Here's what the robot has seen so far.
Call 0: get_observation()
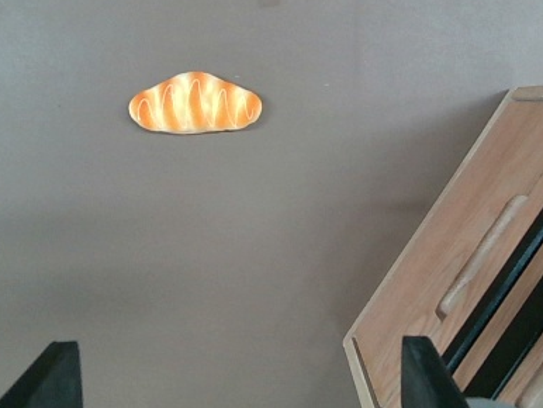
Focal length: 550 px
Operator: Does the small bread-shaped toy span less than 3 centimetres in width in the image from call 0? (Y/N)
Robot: N
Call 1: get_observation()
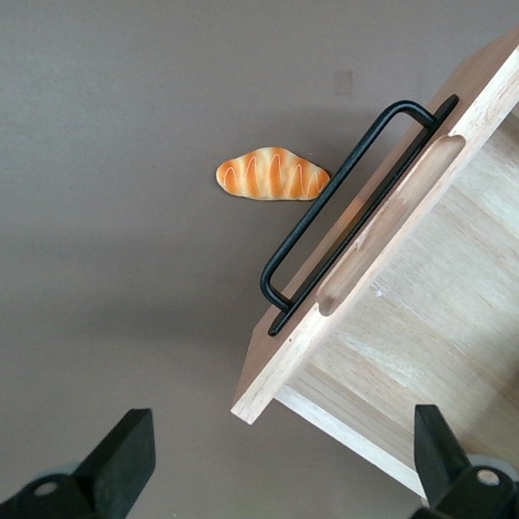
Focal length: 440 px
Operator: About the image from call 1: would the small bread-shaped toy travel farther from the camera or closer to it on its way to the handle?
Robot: closer
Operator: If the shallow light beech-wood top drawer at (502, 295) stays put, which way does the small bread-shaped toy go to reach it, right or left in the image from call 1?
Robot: right
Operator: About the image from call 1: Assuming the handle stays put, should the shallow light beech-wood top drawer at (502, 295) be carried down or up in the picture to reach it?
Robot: up
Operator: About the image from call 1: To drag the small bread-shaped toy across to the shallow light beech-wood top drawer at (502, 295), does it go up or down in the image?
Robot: down
